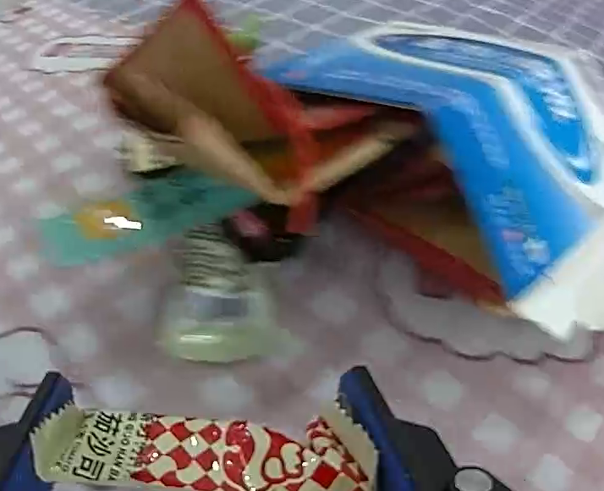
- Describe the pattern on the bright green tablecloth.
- It's pinkish, with white checks.
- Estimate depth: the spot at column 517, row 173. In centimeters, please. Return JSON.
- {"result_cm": 15}
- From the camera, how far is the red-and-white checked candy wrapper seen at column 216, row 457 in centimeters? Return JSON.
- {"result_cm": 10}
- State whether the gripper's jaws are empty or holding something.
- Holding something.
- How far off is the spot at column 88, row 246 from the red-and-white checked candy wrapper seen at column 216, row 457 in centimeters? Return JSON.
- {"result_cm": 9}
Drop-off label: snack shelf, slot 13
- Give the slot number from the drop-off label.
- The label says slot 13.
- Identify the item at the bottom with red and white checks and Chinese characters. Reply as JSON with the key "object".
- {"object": "wrapped snack"}
